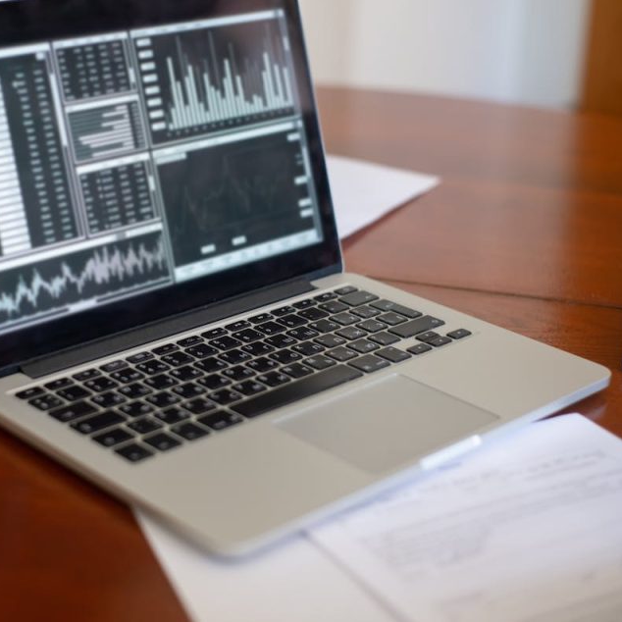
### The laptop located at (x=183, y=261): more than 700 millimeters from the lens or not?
Yes.

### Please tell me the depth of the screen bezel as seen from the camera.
901 millimeters.

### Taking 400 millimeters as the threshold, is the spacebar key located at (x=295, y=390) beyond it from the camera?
Yes.

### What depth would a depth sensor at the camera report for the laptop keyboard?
870 millimeters.

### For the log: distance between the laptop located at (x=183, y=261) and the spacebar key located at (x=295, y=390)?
126 millimeters.

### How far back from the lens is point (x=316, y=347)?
902 millimeters.

